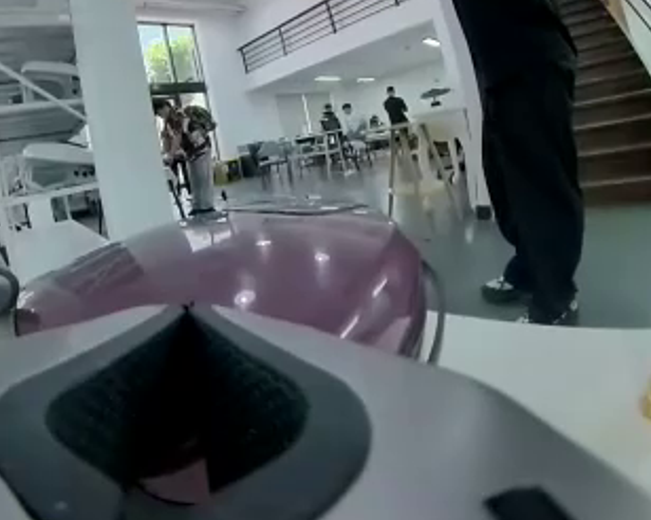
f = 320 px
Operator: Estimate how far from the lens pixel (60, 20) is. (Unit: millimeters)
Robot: I'd say 822 mm.
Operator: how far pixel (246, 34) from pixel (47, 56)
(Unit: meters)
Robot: ~7.168 m
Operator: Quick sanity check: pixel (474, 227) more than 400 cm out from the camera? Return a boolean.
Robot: False
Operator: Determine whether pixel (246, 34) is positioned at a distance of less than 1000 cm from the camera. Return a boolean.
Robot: True
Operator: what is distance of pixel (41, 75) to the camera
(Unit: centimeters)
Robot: Roughly 88.0 cm from the viewpoint.
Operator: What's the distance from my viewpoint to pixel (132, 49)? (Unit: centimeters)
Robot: It's about 97.0 cm away.
